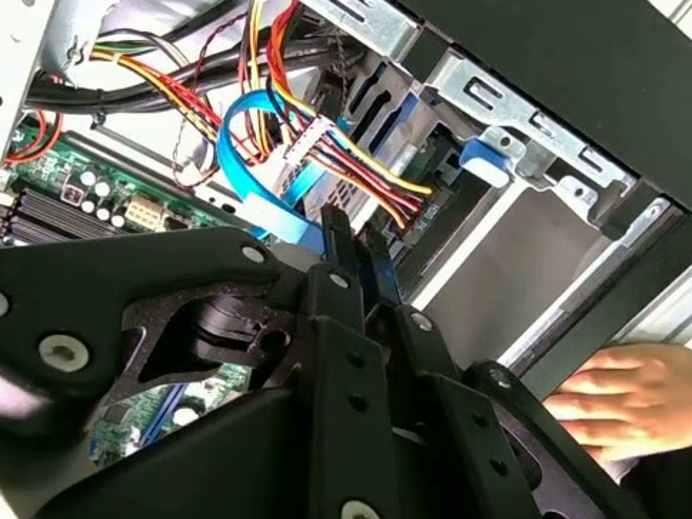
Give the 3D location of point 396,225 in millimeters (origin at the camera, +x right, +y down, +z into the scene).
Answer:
(18, -12, 206)

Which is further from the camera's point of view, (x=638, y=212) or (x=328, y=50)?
(x=328, y=50)

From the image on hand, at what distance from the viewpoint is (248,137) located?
0.281 m

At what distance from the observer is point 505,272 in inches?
11.37

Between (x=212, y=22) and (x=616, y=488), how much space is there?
286mm

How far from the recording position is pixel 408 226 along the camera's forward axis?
7.87 inches

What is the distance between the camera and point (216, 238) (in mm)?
112

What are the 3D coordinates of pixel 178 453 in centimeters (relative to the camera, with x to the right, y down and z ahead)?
(-2.1, 2.5, 6.9)

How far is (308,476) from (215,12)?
287mm

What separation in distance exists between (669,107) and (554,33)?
0.153 ft

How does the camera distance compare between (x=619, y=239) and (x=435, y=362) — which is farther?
(x=619, y=239)

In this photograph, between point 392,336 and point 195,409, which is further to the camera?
point 195,409

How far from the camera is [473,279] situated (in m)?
0.312

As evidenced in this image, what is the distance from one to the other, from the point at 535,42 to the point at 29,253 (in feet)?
0.467

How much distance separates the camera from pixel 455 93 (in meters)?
0.172

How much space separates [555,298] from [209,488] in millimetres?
185

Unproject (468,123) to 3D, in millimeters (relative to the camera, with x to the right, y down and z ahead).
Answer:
(41, -46, 199)

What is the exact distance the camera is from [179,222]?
13.19 inches

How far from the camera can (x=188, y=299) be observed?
0.318ft

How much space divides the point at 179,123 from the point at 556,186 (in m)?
0.214

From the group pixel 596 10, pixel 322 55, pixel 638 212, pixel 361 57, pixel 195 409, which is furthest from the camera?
pixel 195 409

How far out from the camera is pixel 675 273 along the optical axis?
8.32 inches

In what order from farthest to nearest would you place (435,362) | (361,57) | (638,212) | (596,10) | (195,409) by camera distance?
1. (195,409)
2. (361,57)
3. (638,212)
4. (596,10)
5. (435,362)
